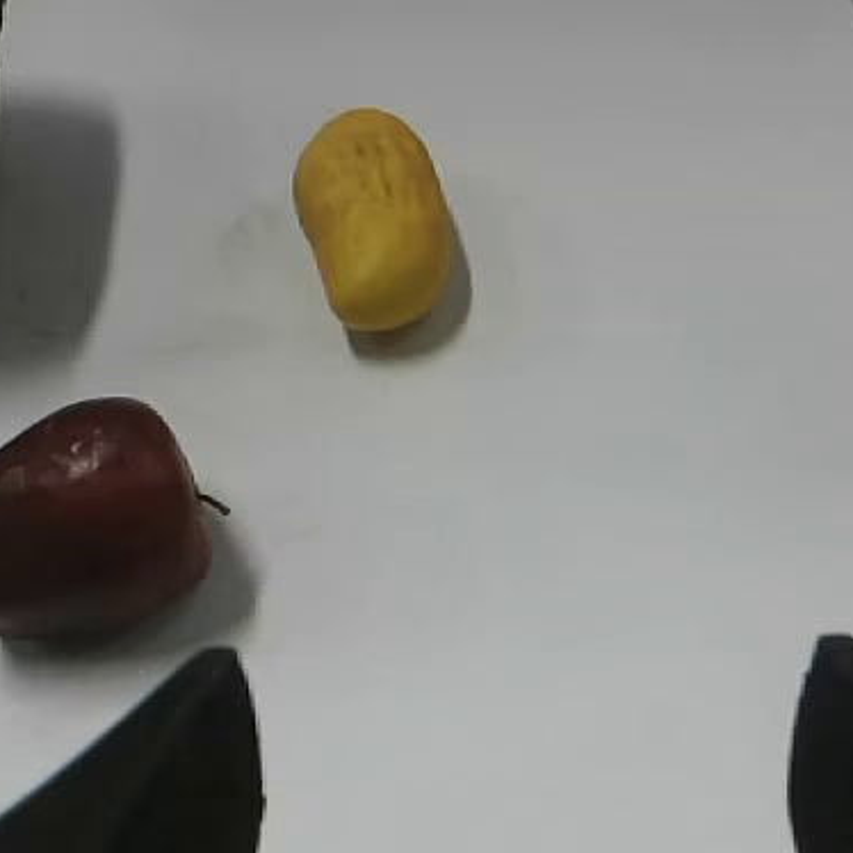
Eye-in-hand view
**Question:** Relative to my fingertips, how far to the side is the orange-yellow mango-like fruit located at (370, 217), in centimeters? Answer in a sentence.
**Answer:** The left/right displacement of the orange-yellow mango-like fruit located at (370, 217) relative to the tool tip is 6.1 centimeters left.

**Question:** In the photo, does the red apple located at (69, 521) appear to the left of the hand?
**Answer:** Yes

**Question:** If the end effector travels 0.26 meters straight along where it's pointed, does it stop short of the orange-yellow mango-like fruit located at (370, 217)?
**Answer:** Yes

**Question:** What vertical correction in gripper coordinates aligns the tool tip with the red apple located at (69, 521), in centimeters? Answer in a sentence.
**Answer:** The gripper's vertical error to the red apple located at (69, 521), expressed in its own frame, is 7.8 centimeters down.

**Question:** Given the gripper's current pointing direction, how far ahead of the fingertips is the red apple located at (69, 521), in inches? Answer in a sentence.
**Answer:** The approach depth from the fingertips to the red apple located at (69, 521) is about 8.8 inches.

